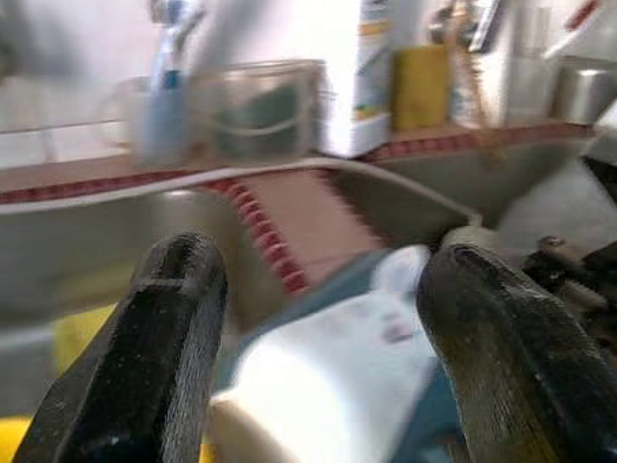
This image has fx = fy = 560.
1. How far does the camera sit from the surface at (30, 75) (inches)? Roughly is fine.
approx. 20 in
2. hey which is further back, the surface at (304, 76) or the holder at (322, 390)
the surface at (304, 76)
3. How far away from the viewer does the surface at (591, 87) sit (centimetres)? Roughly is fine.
approx. 66 cm
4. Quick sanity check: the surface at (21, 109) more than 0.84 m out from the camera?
no
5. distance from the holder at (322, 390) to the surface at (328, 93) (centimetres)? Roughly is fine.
approx. 40 cm
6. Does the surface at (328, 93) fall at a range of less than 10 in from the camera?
no
